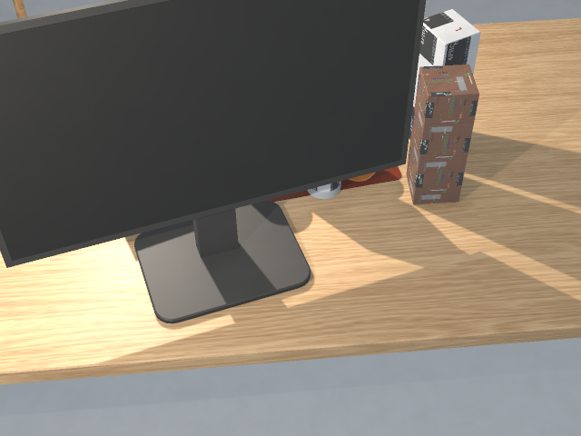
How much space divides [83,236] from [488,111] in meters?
0.71

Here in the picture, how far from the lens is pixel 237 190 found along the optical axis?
43.47 inches

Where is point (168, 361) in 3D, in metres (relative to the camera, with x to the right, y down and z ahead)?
(-0.156, 0.184, 1.091)

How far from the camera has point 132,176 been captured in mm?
1026

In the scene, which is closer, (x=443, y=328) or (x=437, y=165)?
(x=443, y=328)

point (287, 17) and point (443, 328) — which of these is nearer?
point (287, 17)

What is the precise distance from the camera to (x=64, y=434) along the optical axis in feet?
6.32

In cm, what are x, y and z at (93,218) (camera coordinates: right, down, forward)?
(-24.3, 0.1, 105.2)

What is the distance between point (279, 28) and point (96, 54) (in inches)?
7.97

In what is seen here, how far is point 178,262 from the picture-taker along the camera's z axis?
1183mm

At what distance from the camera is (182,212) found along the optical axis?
1097 millimetres

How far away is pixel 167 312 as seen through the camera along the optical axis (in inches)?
44.30

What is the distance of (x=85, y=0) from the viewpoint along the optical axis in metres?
3.13

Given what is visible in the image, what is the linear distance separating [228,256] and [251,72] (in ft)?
1.02

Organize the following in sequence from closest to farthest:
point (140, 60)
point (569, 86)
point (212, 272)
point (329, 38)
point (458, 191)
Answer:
point (140, 60) → point (329, 38) → point (212, 272) → point (458, 191) → point (569, 86)

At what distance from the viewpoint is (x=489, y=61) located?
1.51m

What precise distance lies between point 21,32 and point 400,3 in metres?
0.42
